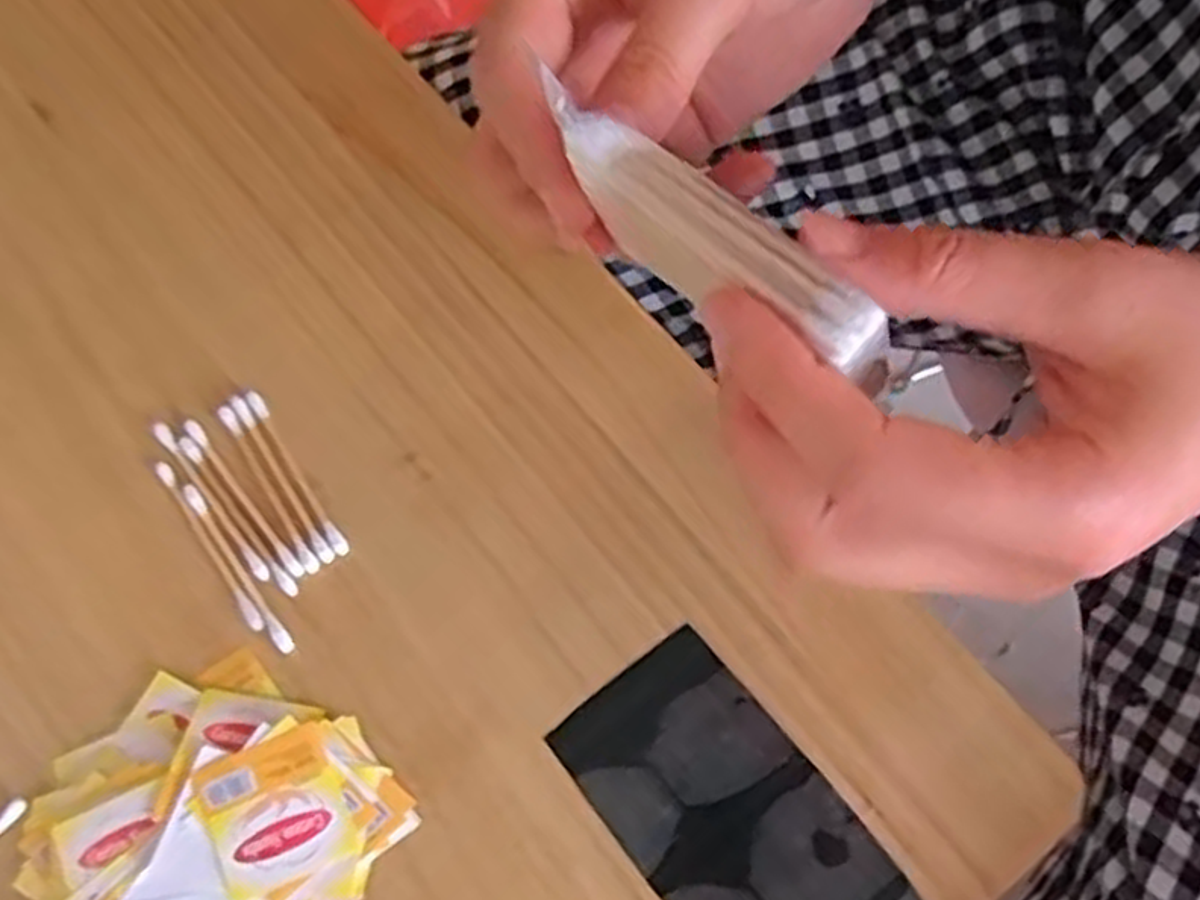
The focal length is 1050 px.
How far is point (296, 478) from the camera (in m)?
0.361
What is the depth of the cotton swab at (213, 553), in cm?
35.2
